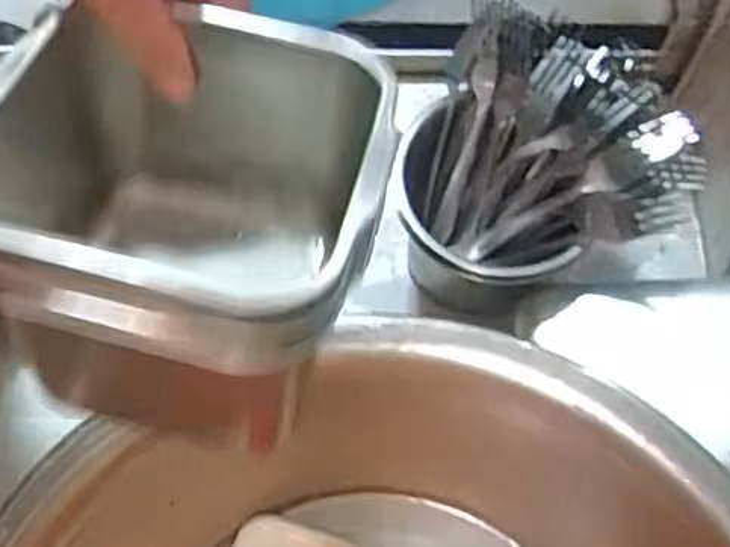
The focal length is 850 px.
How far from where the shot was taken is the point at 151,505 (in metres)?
0.53

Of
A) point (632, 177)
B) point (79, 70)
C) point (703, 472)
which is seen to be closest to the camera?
point (79, 70)

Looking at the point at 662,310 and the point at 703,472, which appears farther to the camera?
the point at 662,310

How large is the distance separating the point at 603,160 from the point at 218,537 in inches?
13.83

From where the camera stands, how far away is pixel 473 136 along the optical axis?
1.960 ft

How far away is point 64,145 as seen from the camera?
39.2 cm

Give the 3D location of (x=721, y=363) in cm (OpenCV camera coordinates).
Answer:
(28.8, 7.3, 70.2)

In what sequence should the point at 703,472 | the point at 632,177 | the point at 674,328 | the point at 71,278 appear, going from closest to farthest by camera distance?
the point at 71,278 → the point at 703,472 → the point at 632,177 → the point at 674,328

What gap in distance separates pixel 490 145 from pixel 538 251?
0.08 meters

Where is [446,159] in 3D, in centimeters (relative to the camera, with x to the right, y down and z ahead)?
(5.8, -8.1, 60.7)

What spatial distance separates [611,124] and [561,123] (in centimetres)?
3.1

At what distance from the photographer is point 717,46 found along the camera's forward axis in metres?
0.59

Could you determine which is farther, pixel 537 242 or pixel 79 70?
pixel 537 242

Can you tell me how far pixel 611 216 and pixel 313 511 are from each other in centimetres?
28.0

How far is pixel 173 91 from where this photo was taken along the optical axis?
357mm

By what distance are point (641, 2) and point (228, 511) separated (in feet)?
1.75

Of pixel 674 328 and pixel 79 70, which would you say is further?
pixel 674 328

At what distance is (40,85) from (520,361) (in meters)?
0.29

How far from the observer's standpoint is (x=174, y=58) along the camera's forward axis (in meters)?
0.35

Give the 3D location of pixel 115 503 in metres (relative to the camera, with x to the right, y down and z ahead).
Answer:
(-0.152, 0.140, 0.513)

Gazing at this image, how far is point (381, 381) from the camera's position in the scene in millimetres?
507

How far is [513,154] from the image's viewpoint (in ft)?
1.91

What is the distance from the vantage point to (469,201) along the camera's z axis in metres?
0.61
